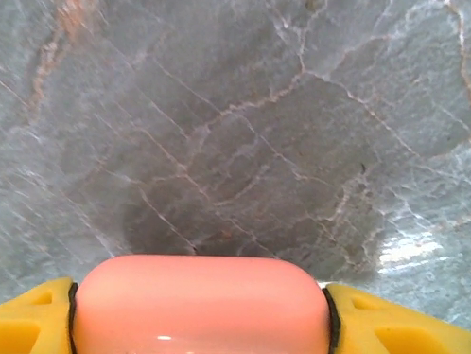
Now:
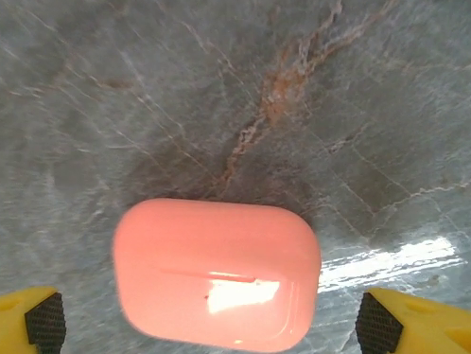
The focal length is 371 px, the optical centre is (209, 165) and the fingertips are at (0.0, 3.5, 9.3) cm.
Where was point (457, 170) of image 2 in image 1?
[264, 82]
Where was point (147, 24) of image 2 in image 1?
out of view
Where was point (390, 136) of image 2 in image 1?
[190, 46]
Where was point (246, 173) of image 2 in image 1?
[54, 96]
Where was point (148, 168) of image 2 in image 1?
out of view
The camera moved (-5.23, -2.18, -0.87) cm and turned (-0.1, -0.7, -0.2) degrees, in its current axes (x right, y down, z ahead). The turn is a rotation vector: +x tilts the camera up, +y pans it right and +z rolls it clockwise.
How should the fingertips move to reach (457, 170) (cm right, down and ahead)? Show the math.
In image 1: (264, 82)
Lens distortion: small
With the camera's turn undone = (264, 82) rotated by (0.1, 0.7, 0.2) degrees = (269, 81)
Parallax in x = 269 − 457 = -188 px
Pixels from centre = 269 − 209 = 60 px
Depth = (focal length × move right − pixels from centre × move ahead) / parallax = (371 × (-5.23) − 60 × (-0.87)) / (-188) = (-1940.33 − (-52.2)) / (-188) = -1888.13 / (-188) = 10.0 cm
Right of the camera = (x − centre x) × depth / focal length = (457 − 209) × 10.0 / 371 = 6.7 cm
Down from the camera = (y − centre y) × depth / focal length = (170 − 165) × 10.0 / 371 = 0.1 cm
From the fingertips = (right, down, depth) − fingertips = (6.7, 0.1, 10.0) − (0.0, 3.5, 9.3) = (6.7, -3.4, 0.7) cm
Would closing now pinch that exact spot? no
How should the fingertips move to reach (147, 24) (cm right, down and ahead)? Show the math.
In image 1: out of view, so can't triangulate
Estimated depth ≈ 10.3 cm
Right of the camera = (x − centre x) × depth / focal length = (147 − 209) × 10.3 / 371 = -1.7 cm
Down from the camera = (y − centre y) × depth / focal length = (24 − 165) × 10.3 / 371 = -3.9 cm
From the fingertips = (right, down, depth) − fingertips = (-1.7, -3.9, 10.3) − (0.0, 3.5, 9.3) = (-1.7, -7.4, 1.0) cm
Would closing now pinch that exact spot? no
